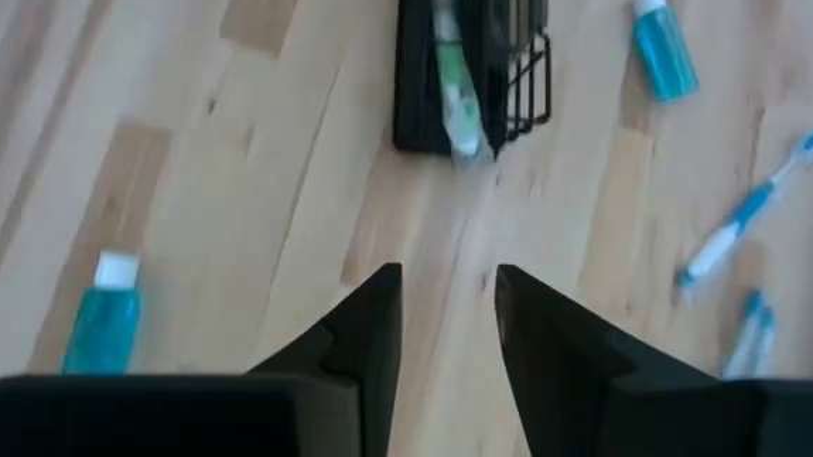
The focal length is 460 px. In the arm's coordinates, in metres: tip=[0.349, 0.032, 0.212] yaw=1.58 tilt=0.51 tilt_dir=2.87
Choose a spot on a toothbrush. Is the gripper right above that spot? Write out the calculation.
Toothbrush: at (809, 147)
Spot straight below the gripper: (372, 272)
Offset right in the picture ≈ 0.366 m
Offset up in the picture ≈ 0.104 m
Picture right, in the arm's axes = (cos(yaw), sin(yaw)) = (cos(1.58), sin(1.58)) = (-0.009, 1.000)
Picture up, in the arm's axes = (-sin(yaw), cos(yaw)) = (-1.000, -0.009)
Move = offset right × picture right + offset up × picture up = 0.366 × (-0.009, 1.000) + 0.104 × (-1.000, -0.009) = (-0.107, 0.365) m
Goal = tip + move = (0.349, 0.032) + (-0.107, 0.365) = (0.242, 0.397) m
Length of the move = √((-0.107)² + 0.365²) = 0.380 m
Lined up (within 0.02 m)? 0.380 ≥ 0.02, so no
